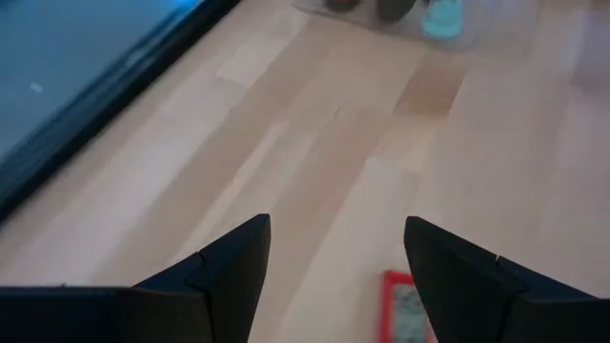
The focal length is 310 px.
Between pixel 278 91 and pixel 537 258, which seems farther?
pixel 278 91

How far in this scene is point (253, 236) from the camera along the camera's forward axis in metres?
0.085

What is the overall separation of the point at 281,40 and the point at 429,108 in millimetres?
183

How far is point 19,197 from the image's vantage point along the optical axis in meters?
0.261

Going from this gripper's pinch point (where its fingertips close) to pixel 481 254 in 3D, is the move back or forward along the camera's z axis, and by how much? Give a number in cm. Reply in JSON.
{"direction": "back", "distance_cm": 3.4}

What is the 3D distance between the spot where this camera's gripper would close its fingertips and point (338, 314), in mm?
126

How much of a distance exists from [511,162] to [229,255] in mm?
270

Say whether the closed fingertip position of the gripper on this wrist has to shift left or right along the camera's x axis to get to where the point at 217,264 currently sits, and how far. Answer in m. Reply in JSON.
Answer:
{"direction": "left", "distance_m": 0.030}

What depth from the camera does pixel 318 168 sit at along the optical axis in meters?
0.268

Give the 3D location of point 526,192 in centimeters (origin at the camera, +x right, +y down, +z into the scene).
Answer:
(17.6, 1.5, 24.6)

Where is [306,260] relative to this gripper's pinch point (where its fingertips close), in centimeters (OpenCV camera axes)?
(-1.1, 4.5, 12.0)

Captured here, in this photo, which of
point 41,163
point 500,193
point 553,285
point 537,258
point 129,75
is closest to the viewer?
point 553,285

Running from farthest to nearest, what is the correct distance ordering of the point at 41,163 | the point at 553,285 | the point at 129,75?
the point at 129,75
the point at 41,163
the point at 553,285

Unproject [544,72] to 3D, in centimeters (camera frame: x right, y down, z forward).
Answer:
(23.9, -10.3, 30.9)

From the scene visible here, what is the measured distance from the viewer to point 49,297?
3.5cm

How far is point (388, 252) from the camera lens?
9.02 inches

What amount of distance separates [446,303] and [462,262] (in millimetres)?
14

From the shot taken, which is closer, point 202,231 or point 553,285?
point 553,285

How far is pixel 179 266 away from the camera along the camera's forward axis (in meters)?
0.067

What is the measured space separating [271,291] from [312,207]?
0.233ft

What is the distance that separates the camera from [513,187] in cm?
24.9

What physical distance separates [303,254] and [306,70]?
0.644ft

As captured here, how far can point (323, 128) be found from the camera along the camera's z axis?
0.289 m

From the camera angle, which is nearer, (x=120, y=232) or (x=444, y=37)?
(x=120, y=232)

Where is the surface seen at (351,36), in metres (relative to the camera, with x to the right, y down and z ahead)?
(0.050, -0.158, 0.352)

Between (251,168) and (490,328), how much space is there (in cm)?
23.0

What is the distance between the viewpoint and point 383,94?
306mm
